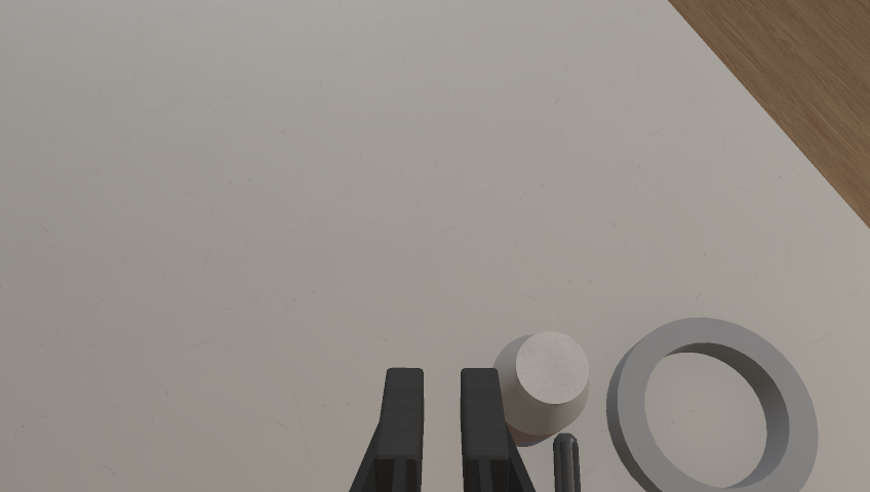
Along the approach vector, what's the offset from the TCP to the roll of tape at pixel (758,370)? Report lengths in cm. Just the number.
16.6
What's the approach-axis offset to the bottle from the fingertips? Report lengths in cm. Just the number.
8.6
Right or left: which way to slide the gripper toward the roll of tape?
right
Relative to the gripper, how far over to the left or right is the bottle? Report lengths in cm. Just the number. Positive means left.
-4.1
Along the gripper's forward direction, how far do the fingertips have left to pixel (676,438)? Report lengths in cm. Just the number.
15.5
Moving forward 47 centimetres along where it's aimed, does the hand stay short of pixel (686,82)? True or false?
false
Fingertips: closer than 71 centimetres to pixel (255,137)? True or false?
true
